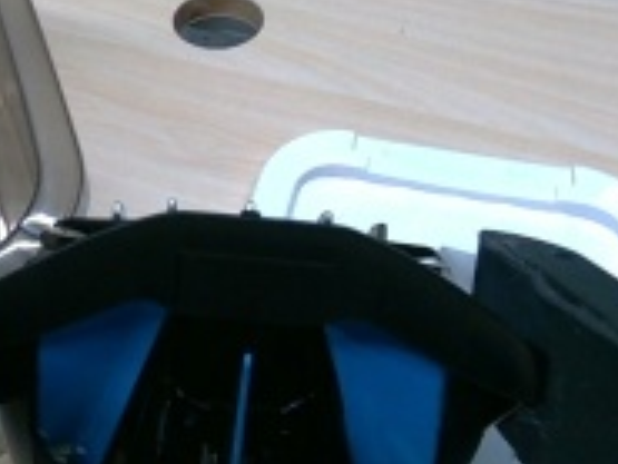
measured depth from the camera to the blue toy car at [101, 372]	0.08 meters
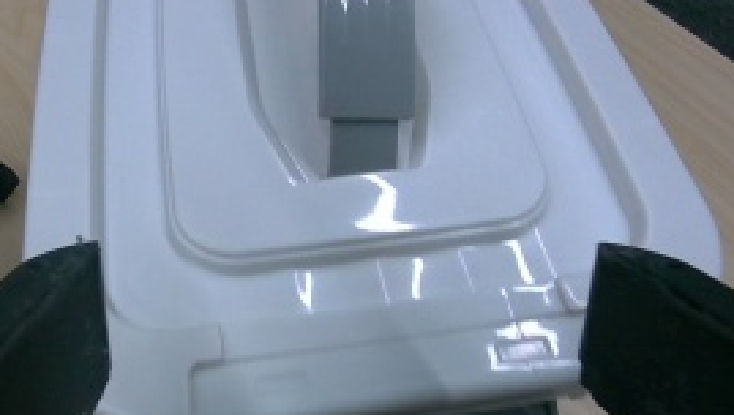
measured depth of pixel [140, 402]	0.12 meters
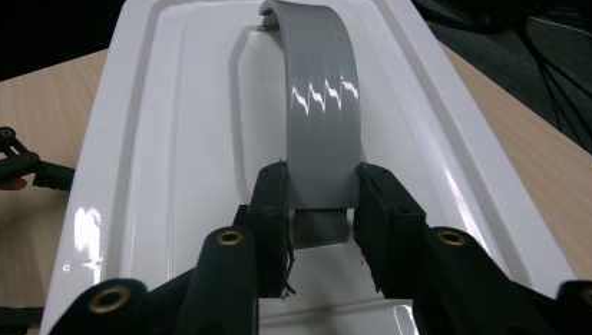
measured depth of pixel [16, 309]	0.19 meters
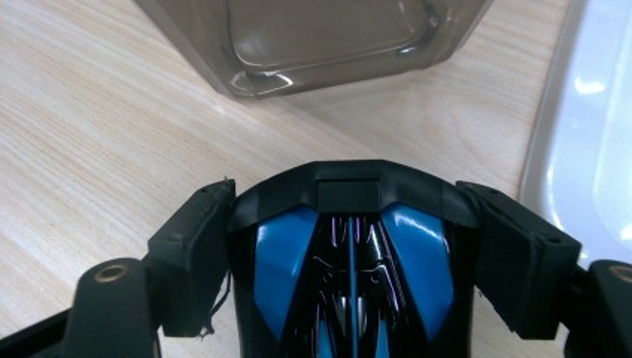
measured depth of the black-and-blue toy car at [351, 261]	0.08 meters
